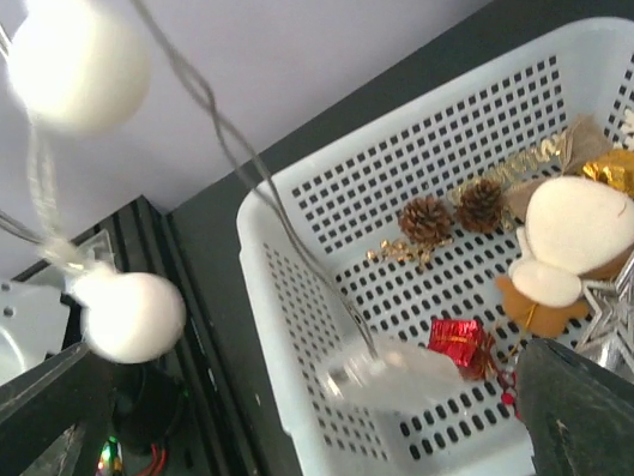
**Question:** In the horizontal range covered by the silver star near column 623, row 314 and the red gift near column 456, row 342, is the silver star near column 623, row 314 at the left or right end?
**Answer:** right

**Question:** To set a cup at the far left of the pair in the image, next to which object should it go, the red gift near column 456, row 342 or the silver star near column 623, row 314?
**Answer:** the red gift

